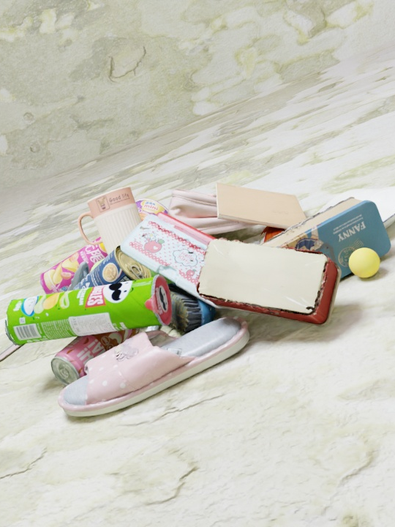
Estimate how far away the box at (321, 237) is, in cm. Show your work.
Endpoints: (281, 247), (373, 201)
Real size ≈ 14.4 cm
Size in the image = √((373 - 281)² + (247 - 201)²) = 103 px
Focal length ≈ 670 px
Distance from the camera = focal length × real size / size in the image = 670 × 14.4 / 103 = 93.7 cm
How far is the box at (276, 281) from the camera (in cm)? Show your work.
Endpoints: (201, 268), (336, 293)
Real size ≈ 17.5 cm
Size in the image = √((336 - 201)² + (293 - 268)²) = 137 px
Distance from the camera = focal length × real size / size in the image = 670 × 17.5 / 137 = 85.6 cm
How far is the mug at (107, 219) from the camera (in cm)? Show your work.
Endpoints: (80, 232), (139, 211)
Real size ≈ 11.4 cm
Size in the image = √((139 - 80)² + (232 - 211)²) = 63 px
Distance from the camera = focal length × real size / size in the image = 670 × 11.4 / 63 = 121.2 cm
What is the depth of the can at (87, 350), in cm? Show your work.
Endpoints: (64, 384), (135, 329)
Real size ≈ 13.3 cm
Size in the image = √((135 - 64)² + (384 - 329)²) = 90 px
Distance from the camera = focal length × real size / size in the image = 670 × 13.3 / 90 = 99.0 cm
